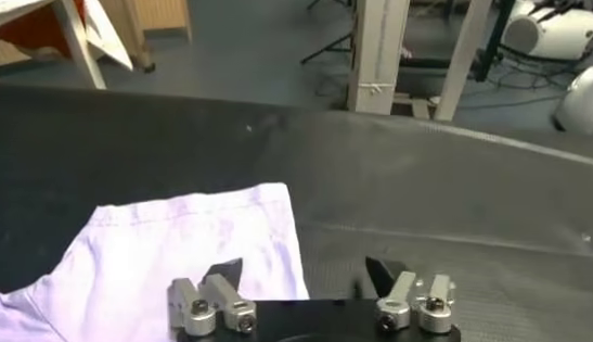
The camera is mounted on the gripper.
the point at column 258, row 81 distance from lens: 207.1 cm
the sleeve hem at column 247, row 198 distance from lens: 28.5 cm
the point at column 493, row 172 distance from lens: 30.9 cm
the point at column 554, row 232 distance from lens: 26.1 cm
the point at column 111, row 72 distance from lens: 216.7 cm
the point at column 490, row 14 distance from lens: 276.2 cm
